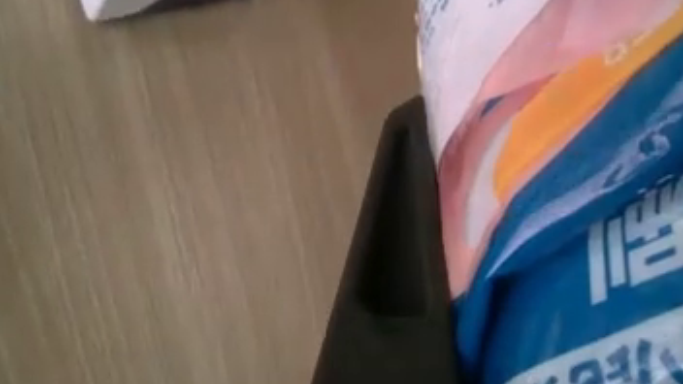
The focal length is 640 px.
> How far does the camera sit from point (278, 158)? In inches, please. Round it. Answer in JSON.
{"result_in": 16}
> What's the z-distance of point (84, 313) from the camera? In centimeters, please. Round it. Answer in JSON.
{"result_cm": 36}
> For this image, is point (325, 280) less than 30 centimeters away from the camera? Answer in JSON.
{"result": false}
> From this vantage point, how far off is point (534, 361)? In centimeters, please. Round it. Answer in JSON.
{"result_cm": 7}
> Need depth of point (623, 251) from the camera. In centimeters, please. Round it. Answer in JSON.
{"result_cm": 6}
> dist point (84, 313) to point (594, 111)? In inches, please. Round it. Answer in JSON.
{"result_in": 14}
